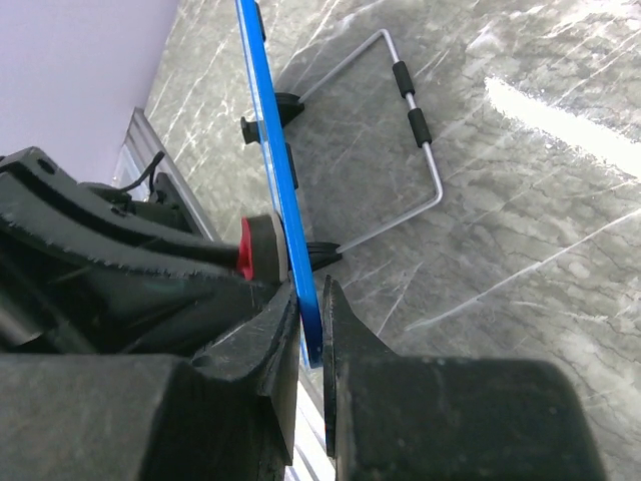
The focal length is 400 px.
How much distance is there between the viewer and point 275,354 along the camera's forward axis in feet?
0.266

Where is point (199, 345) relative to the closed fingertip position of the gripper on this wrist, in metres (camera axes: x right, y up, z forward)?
(-0.051, -0.028, 0.022)

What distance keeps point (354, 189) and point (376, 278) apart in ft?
0.244

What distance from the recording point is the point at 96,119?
2.198 feet

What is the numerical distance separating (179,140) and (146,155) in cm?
11.7

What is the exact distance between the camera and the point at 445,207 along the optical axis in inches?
10.31

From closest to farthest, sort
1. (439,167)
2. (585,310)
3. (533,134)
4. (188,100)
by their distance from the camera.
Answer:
(585,310) → (533,134) → (439,167) → (188,100)

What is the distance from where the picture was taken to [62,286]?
0.451 feet

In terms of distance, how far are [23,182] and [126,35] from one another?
59.5 centimetres

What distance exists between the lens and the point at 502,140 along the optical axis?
0.780ft

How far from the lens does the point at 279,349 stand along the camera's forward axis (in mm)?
85

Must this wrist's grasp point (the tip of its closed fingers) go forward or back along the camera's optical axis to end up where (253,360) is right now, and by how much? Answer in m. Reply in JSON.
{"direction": "back", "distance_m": 0.075}

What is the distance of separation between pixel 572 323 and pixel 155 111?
0.643 metres

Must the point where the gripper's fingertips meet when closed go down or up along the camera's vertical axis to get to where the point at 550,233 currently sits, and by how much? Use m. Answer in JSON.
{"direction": "up", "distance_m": 0.021}

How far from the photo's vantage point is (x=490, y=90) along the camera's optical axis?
24.5 cm

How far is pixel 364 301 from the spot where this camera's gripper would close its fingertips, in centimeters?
16.1

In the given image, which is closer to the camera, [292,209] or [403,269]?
[292,209]

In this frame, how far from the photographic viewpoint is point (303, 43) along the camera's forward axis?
0.378m

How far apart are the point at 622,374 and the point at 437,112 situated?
0.186 m

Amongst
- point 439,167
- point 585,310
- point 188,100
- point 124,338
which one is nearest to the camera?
point 124,338

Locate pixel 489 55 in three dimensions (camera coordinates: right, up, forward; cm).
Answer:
(10.2, 11.6, 24.7)

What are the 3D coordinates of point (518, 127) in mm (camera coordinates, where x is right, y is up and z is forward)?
(113, 66, 232)

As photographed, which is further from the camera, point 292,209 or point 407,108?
point 407,108

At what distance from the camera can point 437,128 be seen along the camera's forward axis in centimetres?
27.0

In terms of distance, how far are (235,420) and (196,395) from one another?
1.6 cm

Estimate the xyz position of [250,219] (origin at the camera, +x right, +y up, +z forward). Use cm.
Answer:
(-3.5, 0.8, 18.0)

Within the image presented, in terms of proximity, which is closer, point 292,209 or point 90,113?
point 292,209
